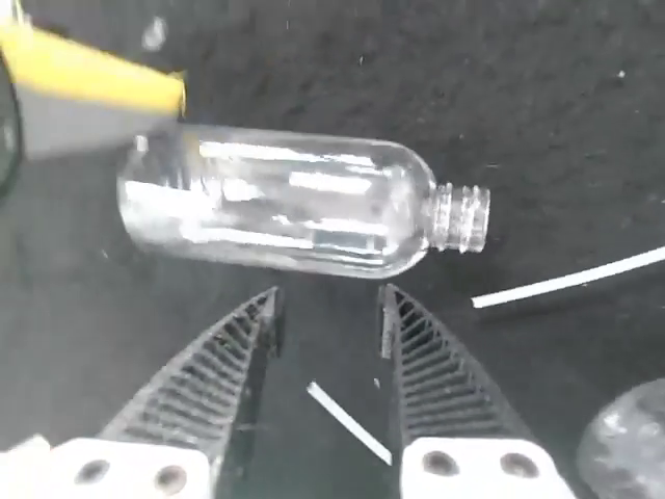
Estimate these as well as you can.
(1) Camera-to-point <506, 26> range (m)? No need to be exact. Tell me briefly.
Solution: 0.15 meters.
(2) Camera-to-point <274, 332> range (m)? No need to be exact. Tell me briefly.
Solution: 0.12 meters.
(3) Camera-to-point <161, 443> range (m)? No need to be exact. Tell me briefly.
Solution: 0.08 meters.
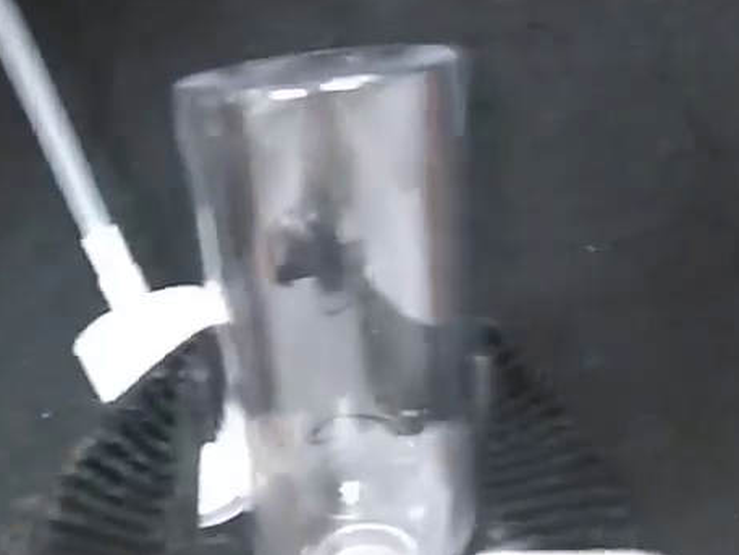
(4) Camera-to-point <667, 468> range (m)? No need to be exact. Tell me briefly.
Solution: 0.16 meters.
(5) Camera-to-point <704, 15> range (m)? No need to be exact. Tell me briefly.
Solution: 0.13 meters.
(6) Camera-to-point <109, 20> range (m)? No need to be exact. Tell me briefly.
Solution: 0.12 meters.
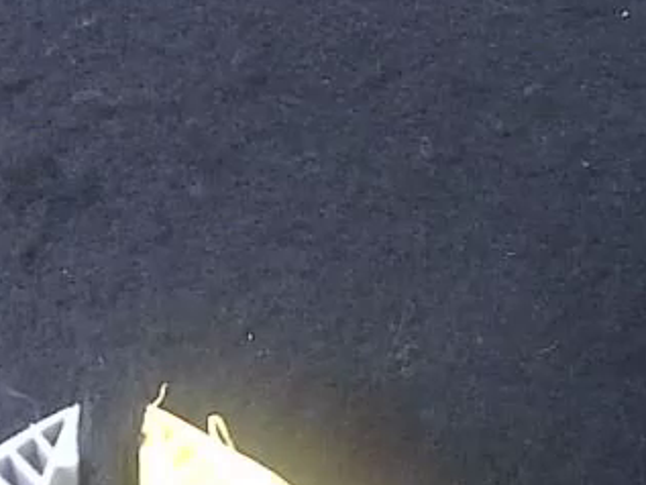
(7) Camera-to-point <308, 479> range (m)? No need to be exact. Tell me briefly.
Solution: 0.18 meters.
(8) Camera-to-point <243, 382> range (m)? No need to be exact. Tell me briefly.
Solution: 0.19 meters.
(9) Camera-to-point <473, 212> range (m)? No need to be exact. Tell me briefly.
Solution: 0.21 meters.
